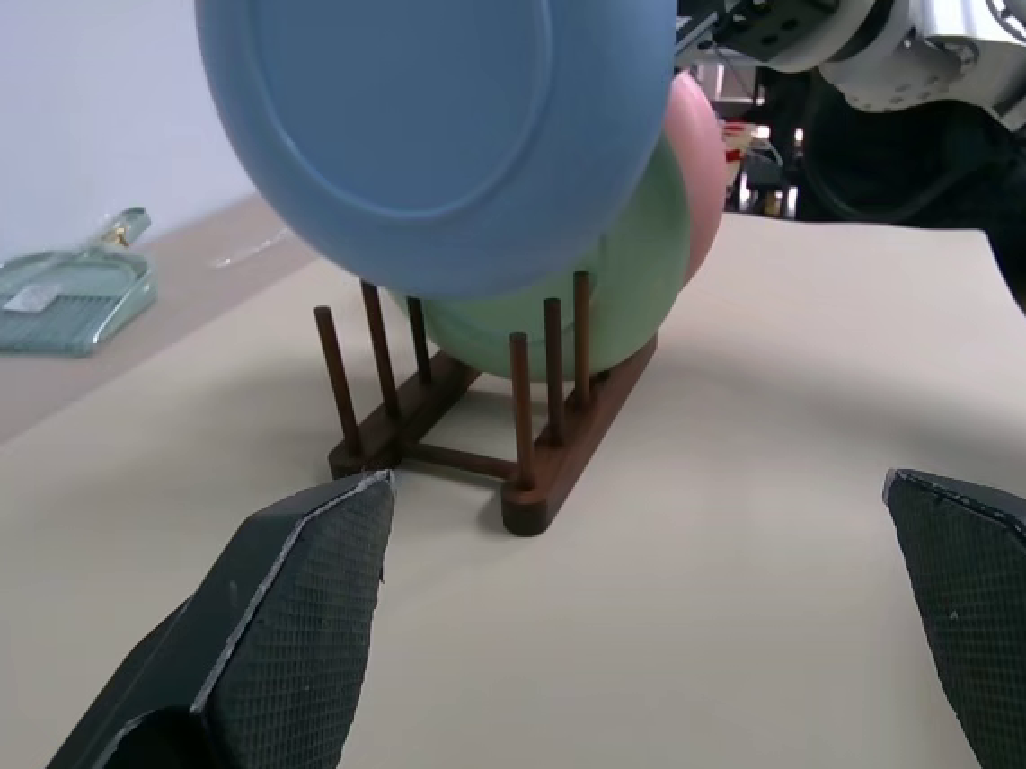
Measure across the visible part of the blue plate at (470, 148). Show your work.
Real size ≈ 14.9 cm
Opposite edges: (234, 148), (653, 148)
Apparent size = 653 − 234 = 419 px
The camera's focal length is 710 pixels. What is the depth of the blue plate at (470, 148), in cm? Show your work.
Depth = focal length × real size / apparent size = 710 × 14.9 / 419 = 25.2 cm
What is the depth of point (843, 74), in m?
0.32
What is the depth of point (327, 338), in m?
0.30
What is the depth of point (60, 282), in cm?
53.2
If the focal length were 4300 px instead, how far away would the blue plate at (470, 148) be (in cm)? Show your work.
Depth = focal length × real size / apparent size = 4300 × 14.9 / 419 = 152.9 cm
